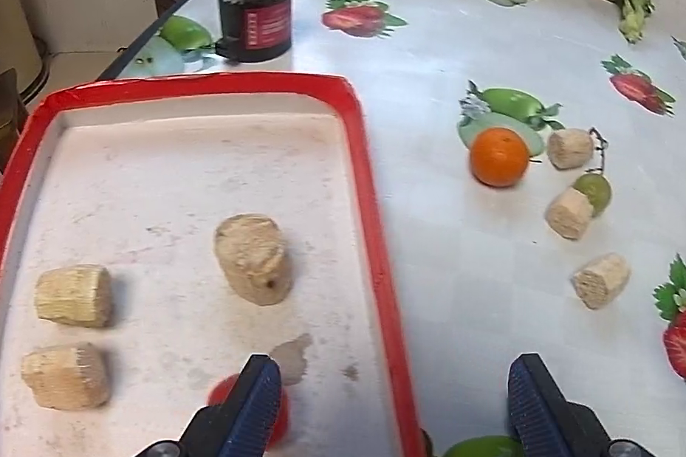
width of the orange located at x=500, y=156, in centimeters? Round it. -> 3 cm.
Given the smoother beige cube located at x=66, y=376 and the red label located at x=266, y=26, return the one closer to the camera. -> The smoother beige cube.
